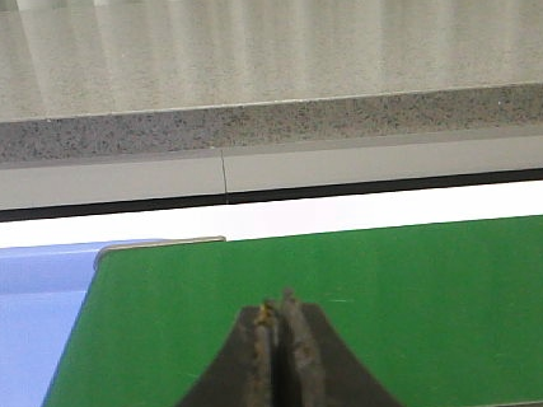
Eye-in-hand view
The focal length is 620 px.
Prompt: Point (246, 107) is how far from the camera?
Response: I'd say 53.3 centimetres.

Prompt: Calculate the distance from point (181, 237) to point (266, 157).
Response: Straight line: 10.6 centimetres.

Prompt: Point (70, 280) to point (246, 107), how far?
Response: I'd say 20.1 centimetres.

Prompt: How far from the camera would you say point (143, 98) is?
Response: Its depth is about 56.3 centimetres.

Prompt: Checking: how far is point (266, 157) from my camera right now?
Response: About 55.9 centimetres from the camera.

